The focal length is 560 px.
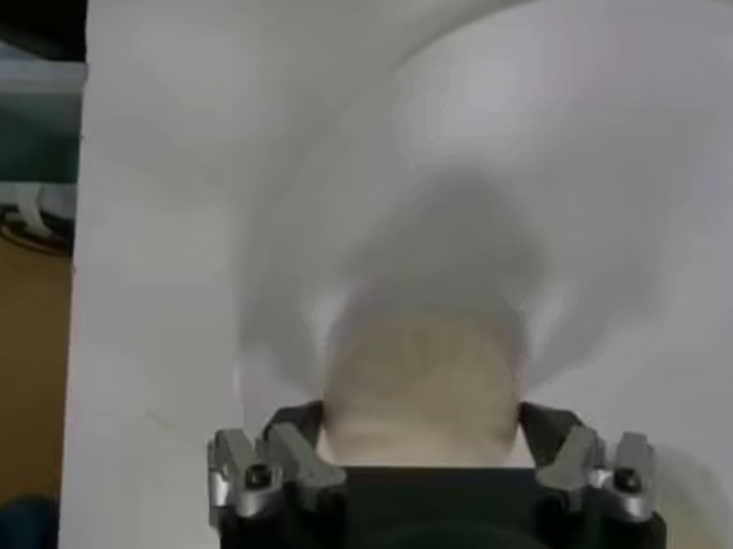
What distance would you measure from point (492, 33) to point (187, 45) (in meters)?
0.138

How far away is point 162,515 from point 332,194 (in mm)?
167

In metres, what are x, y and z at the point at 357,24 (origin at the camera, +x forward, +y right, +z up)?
(0.254, -0.004, 0.113)

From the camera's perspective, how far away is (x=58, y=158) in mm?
788

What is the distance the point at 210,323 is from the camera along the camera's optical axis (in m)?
0.259

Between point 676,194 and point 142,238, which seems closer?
point 676,194

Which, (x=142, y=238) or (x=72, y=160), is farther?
(x=72, y=160)

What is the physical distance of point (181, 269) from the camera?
26.1 cm

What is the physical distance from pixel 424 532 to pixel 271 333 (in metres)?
0.130

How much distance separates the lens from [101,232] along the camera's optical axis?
26.5 centimetres

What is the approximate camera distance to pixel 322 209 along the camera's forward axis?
23.9 cm

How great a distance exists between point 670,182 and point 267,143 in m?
0.180

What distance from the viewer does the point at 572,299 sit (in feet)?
0.794

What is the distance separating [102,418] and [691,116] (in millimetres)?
297

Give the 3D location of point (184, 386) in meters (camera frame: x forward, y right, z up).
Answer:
(0.260, -0.083, -0.052)

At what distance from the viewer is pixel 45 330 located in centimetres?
104.6

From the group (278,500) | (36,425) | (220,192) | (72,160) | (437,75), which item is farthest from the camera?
(36,425)

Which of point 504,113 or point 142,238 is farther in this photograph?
point 142,238

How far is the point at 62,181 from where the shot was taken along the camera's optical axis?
0.789 meters

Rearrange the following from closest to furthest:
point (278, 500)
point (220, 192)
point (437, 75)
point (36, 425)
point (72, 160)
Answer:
point (278, 500)
point (437, 75)
point (220, 192)
point (72, 160)
point (36, 425)

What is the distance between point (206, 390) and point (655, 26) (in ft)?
0.827

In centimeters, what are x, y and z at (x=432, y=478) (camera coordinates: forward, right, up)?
(15.7, 1.9, -5.8)

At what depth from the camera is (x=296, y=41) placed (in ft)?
0.843
